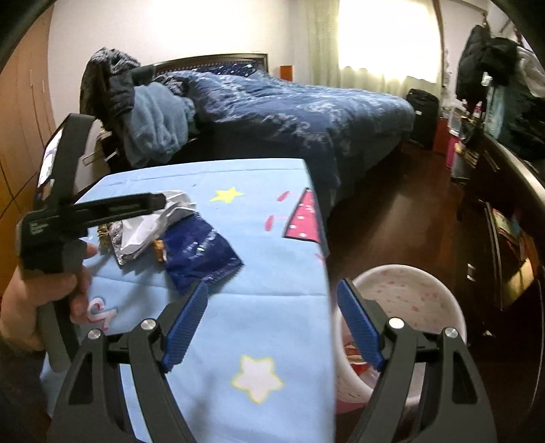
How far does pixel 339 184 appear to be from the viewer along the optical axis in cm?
61.5

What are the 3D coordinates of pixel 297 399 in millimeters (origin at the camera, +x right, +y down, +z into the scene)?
(17, 123, 111)

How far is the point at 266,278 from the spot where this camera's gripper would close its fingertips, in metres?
0.069

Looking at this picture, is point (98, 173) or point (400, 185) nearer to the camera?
point (400, 185)

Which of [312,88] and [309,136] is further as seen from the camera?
[312,88]

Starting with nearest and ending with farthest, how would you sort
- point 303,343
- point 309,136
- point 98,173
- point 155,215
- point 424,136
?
1. point 303,343
2. point 155,215
3. point 309,136
4. point 98,173
5. point 424,136

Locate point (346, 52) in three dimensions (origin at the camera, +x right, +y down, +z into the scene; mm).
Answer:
(1073, -2554, 2145)

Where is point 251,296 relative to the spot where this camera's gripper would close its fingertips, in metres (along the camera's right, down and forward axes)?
(-0.021, 0.026, 0.054)

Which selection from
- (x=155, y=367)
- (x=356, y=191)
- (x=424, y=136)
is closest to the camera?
(x=155, y=367)

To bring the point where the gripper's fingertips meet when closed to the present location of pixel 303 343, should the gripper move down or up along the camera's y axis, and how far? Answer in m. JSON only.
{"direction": "down", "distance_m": 0.056}

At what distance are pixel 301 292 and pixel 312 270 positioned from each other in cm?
2.9

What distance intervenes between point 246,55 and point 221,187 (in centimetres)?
281.8

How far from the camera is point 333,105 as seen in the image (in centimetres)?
59.5

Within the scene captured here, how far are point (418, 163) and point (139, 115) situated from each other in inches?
86.88

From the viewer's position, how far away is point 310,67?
2.633m

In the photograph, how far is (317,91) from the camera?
4.503ft

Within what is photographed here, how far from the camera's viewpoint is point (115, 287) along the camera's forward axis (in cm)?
18.5

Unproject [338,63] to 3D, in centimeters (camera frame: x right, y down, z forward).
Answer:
(97.2, -244.1, 231.0)

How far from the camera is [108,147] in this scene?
128.3 centimetres

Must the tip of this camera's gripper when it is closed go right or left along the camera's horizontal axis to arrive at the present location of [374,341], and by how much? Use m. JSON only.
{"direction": "right", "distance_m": 0.037}

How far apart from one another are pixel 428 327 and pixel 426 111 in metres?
2.594

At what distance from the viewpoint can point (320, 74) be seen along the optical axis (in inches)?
103.07

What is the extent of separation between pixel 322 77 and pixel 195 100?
282.0 cm

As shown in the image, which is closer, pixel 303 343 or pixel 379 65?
pixel 303 343

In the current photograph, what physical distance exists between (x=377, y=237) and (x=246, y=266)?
902 mm

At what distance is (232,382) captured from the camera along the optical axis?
0.122 metres

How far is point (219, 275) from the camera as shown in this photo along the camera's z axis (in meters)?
0.188
